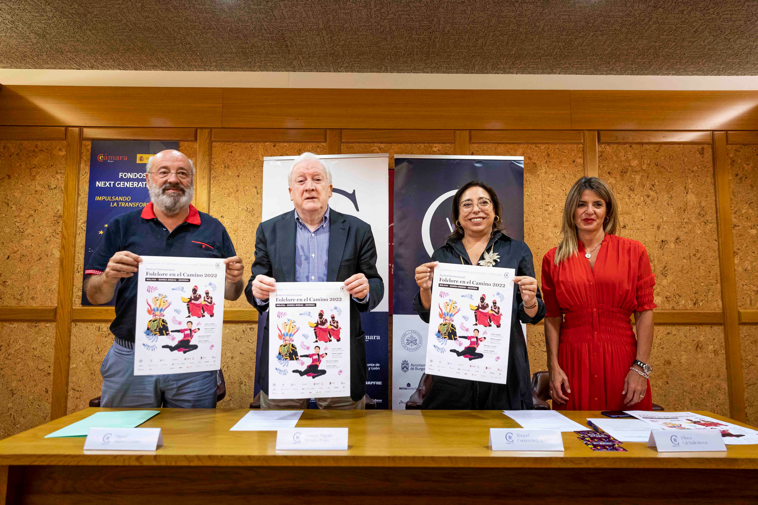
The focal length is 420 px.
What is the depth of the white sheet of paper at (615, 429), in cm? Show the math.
Opposite edges: (589, 425), (652, 426)
Physical span: about 23.3 cm
Apparent span = sqrt((652 - 589)^2 + (426 - 425)^2) = 63 px
Distance from the camera = focal length * physical span / apparent span = 420 * 23.3 / 63 = 155.3 cm
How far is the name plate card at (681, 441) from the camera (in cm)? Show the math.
Opposite edges: (647, 442), (723, 441)
Physical span: about 24.0 cm
Apparent span = sqrt((723 - 647)^2 + (442 - 441)^2) = 76 px
Distance from the camera = focal length * physical span / apparent span = 420 * 24.0 / 76 = 132.6 cm
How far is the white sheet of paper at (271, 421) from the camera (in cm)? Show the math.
Opposite edges: (230, 429), (303, 411)
Physical span: about 29.7 cm
Apparent span = sqrt((303 - 230)^2 + (429 - 411)^2) = 75 px
Distance from the camera = focal length * physical span / apparent span = 420 * 29.7 / 75 = 166.3 cm
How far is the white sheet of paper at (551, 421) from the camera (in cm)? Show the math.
Opposite edges: (503, 411), (589, 429)
Physical span: about 35.0 cm
Apparent span = sqrt((589 - 503)^2 + (429 - 411)^2) = 88 px
Distance from the camera = focal length * physical span / apparent span = 420 * 35.0 / 88 = 167.0 cm
